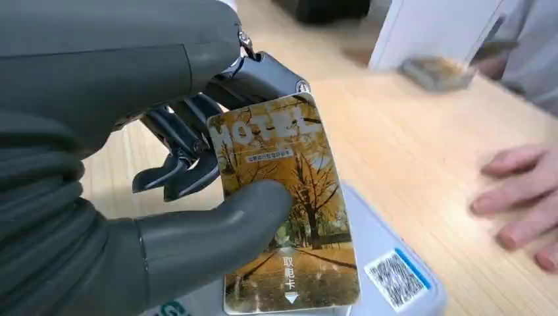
- Report the depth value at the spot at pixel (531,228).
(A) 89 cm (B) 20 cm (C) 187 cm (D) 42 cm
- (B)
